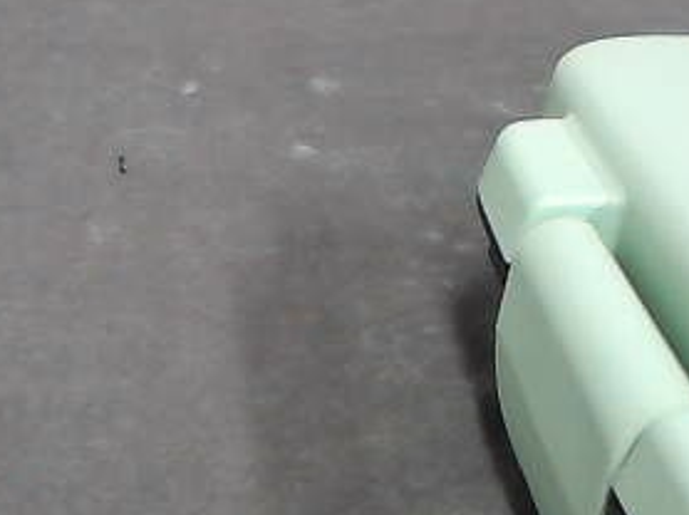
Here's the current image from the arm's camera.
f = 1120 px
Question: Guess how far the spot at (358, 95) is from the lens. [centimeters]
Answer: 52.0 cm

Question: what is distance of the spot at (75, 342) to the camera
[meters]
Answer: 0.343 m

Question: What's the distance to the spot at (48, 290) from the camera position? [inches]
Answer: 14.5 in

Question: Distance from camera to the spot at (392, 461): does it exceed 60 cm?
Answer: nope

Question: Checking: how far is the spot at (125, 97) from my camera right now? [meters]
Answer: 0.507 m

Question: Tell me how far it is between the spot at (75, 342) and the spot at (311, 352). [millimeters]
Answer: 73 mm

